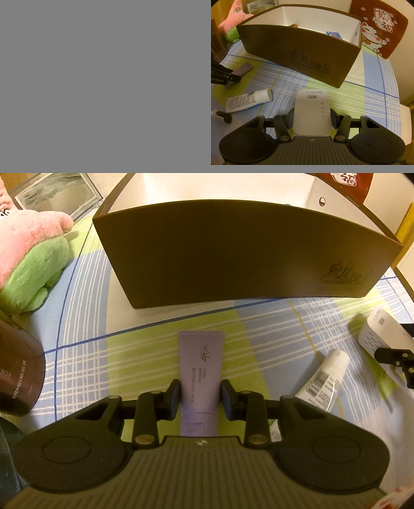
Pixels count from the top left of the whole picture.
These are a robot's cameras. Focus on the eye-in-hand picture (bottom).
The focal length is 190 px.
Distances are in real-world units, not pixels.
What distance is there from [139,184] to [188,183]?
0.10 metres

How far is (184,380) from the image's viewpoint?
0.483ft

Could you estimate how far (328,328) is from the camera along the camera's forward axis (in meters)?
0.20

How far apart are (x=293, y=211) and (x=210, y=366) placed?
139mm

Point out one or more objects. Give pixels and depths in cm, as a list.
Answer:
- purple tube (200, 363): 15.3 cm
- brown box (233, 257): 15.4 cm
- checked cloth (271, 338): 19.1 cm
- white tube (321, 379): 14.7 cm

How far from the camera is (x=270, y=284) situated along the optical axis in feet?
0.62

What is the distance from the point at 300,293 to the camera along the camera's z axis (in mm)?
209

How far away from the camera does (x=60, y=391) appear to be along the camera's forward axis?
0.16 m

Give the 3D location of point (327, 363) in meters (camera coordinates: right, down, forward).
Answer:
(0.118, 0.025, 0.153)

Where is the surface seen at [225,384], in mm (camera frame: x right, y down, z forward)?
(17, 35, 136)

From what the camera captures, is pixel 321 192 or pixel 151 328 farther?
pixel 321 192

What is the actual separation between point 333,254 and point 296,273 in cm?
4.7

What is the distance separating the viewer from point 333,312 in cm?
20.7

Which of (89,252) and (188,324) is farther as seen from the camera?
(89,252)

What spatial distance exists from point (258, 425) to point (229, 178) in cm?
37.7

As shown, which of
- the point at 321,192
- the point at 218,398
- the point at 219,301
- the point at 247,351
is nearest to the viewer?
the point at 218,398

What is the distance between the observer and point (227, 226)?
12.4cm

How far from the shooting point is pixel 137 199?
21.5 centimetres
